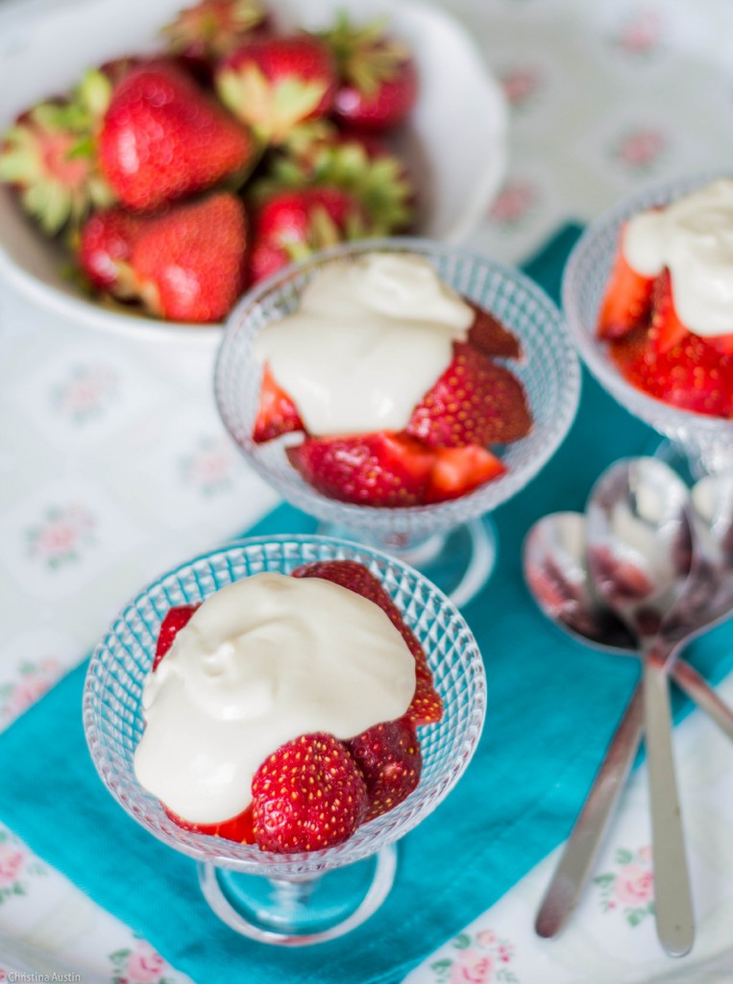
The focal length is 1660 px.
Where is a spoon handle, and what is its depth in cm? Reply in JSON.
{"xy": [666, 816], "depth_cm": 41.0}
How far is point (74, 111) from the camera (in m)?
0.52
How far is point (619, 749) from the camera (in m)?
0.43
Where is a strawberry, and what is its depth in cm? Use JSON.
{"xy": [348, 176], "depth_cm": 52.7}
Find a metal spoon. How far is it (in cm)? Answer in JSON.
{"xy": [642, 603], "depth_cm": 45.3}
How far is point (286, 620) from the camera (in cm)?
38.2
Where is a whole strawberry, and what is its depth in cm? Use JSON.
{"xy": [171, 257], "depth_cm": 49.7}
